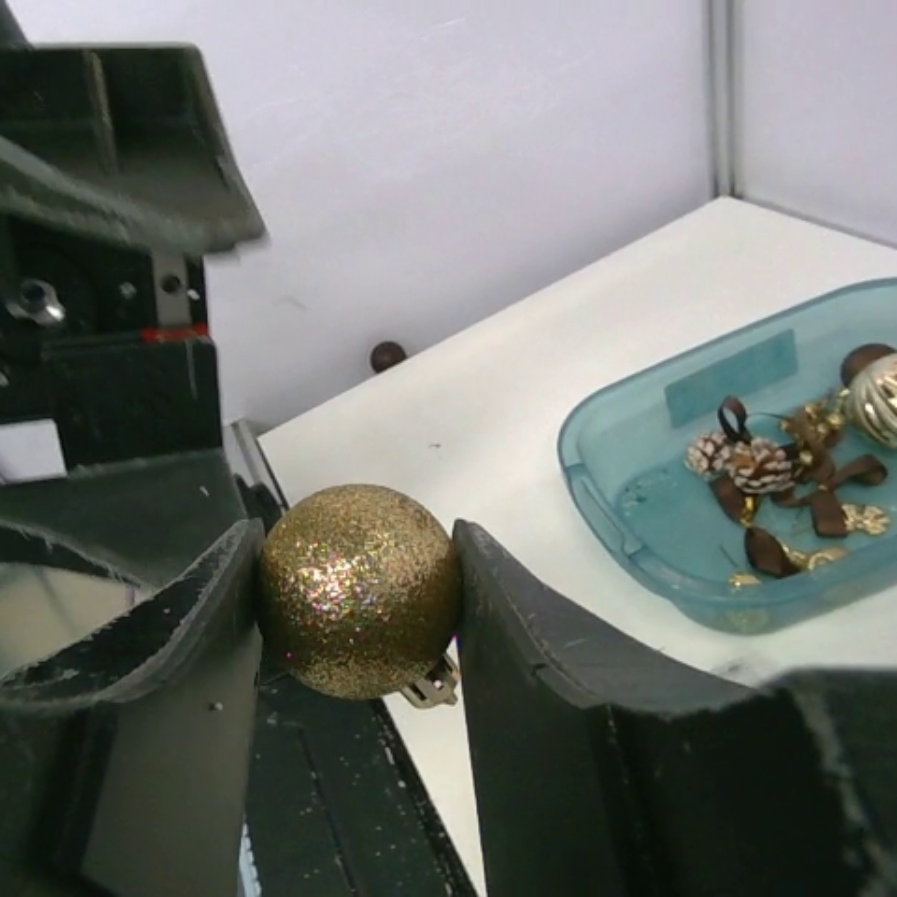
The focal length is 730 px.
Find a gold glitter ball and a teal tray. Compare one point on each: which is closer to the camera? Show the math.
Gold glitter ball: pixel (359, 608), depth: about 11.6 cm
Teal tray: pixel (653, 514), depth: about 62.3 cm
Depths: 11.6 < 62.3
Closer: gold glitter ball
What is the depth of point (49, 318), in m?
0.214
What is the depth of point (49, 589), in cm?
78.3
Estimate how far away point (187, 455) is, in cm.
23.5
